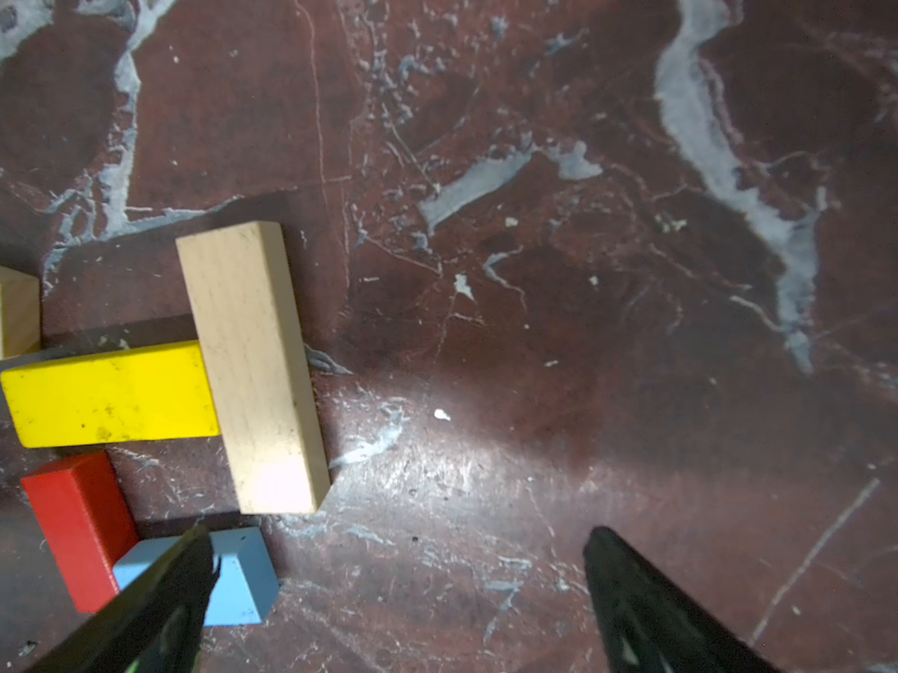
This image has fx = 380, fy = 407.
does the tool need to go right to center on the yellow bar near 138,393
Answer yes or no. no
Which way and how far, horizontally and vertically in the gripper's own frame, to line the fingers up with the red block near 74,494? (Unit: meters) left 0.128 meters, down 0.032 meters
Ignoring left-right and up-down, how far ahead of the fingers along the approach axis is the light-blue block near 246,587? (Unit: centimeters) approx. 2.2 centimeters
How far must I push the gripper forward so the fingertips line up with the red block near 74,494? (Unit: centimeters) approx. 4.2 centimeters
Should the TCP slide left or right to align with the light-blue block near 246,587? left
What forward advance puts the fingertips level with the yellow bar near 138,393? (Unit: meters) approx. 0.046 meters
